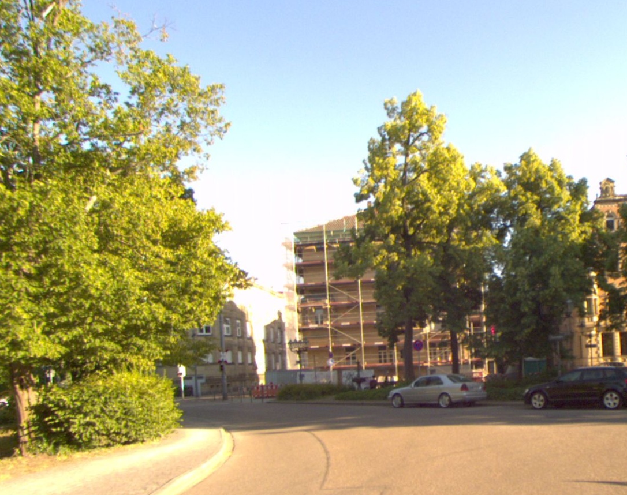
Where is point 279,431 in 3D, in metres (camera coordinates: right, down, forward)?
(-1.07, 5.69, 16.33)

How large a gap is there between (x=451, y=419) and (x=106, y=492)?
10.5 m

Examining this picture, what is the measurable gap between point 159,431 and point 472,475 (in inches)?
341

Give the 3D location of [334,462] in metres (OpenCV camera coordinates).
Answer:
(0.37, 4.05, 9.62)

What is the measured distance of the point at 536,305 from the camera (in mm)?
21784

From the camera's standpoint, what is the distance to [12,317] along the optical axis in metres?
9.07

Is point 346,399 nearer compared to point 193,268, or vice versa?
point 193,268

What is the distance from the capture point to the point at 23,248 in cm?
977

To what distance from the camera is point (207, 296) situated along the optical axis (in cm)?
1354

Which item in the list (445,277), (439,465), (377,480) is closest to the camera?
(377,480)

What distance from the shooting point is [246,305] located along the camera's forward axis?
256ft

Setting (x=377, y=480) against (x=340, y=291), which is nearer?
(x=377, y=480)

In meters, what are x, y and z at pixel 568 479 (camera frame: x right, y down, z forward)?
(3.59, 3.21, 6.47)

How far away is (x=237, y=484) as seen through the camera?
8.42 meters

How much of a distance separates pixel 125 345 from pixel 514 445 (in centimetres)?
973

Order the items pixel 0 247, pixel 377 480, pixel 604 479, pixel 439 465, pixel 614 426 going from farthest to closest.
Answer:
pixel 614 426 > pixel 0 247 > pixel 439 465 > pixel 377 480 > pixel 604 479

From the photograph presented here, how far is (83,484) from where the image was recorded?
9.19 meters

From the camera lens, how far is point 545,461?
25.6ft

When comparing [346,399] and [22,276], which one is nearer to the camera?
[22,276]

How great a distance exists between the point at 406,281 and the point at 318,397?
1089 cm

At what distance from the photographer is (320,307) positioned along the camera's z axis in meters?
52.5

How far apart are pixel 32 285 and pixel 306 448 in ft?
19.8

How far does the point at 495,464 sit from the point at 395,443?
11.8 feet
